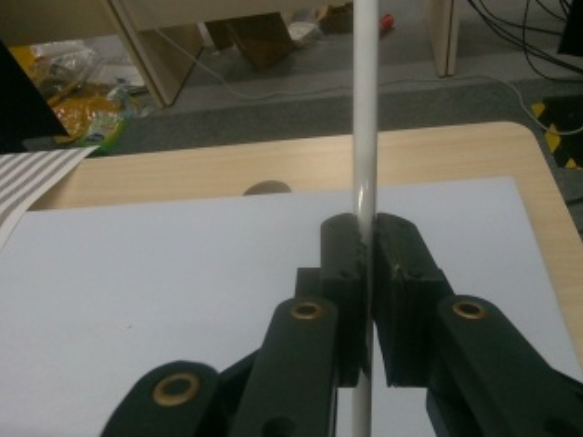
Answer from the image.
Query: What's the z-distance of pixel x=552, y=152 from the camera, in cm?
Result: Around 116.2 cm.
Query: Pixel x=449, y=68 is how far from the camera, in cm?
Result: Around 152.6 cm.
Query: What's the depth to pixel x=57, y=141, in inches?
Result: Around 67.6 in.
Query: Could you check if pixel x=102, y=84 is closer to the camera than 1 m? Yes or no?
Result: No.
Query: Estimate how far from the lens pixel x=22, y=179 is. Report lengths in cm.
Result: Around 46.8 cm.
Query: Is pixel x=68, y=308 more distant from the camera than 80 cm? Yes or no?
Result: No.
